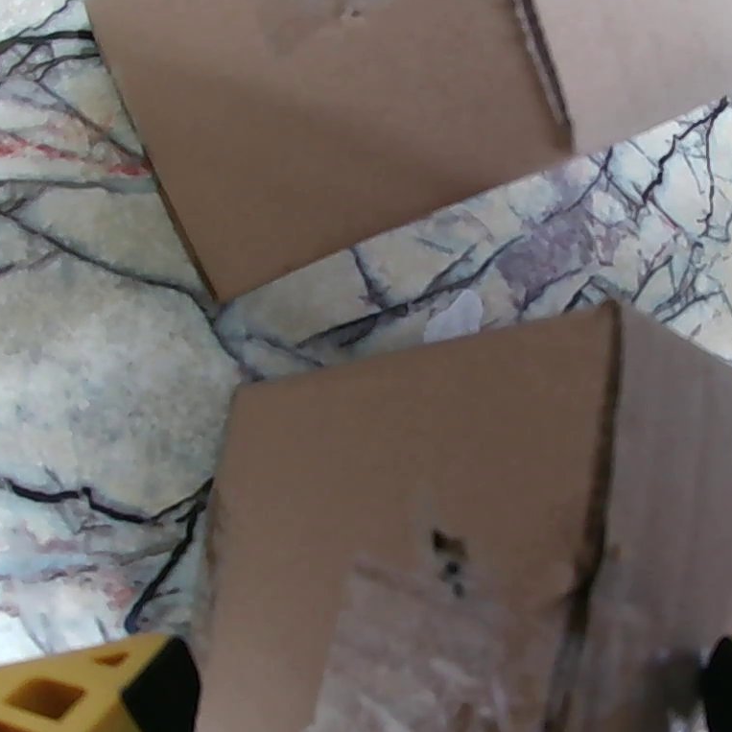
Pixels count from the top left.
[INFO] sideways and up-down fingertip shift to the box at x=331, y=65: Left by 1.5 centimeters and up by 8.2 centimeters.
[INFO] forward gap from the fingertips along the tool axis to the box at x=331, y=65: 6.3 centimeters.
